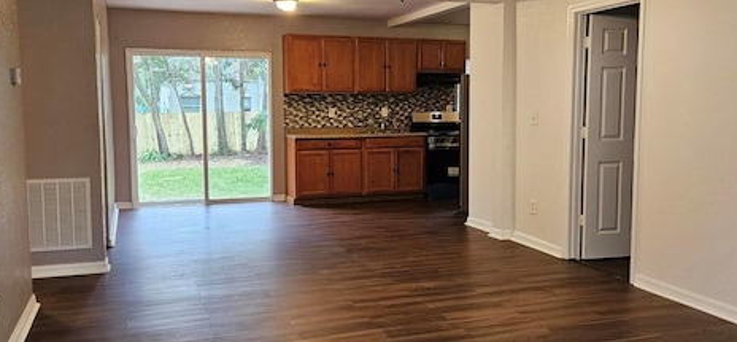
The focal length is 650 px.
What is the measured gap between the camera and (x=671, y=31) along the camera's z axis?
4060 millimetres

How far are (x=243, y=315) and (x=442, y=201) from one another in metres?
4.73

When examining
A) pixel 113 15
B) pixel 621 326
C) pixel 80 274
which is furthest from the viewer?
pixel 113 15

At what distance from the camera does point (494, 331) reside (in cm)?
357

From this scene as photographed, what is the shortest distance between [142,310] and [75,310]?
1.29 ft

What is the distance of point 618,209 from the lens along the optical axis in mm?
5216

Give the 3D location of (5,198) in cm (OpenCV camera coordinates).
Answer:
(-181, 13, 329)

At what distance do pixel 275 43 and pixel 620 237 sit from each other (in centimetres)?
490

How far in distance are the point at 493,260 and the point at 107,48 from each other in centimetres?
482

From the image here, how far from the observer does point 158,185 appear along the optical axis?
812cm

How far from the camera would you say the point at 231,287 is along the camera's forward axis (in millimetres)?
4445

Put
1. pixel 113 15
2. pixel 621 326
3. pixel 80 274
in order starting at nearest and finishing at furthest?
pixel 621 326
pixel 80 274
pixel 113 15

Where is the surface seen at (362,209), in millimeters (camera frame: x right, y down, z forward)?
(-64, 450, 7708)

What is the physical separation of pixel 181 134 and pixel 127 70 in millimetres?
985

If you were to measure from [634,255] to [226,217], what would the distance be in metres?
4.34

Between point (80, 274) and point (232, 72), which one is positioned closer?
point (80, 274)

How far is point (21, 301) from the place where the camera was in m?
3.59

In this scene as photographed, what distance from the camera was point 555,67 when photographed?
5.23 metres

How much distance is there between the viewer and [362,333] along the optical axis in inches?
140

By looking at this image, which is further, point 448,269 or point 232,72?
point 232,72

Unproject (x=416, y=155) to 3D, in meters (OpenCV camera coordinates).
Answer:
(0.63, -0.21, 8.42)

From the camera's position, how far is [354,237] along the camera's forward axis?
6.06m

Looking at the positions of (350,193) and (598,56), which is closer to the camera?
(598,56)
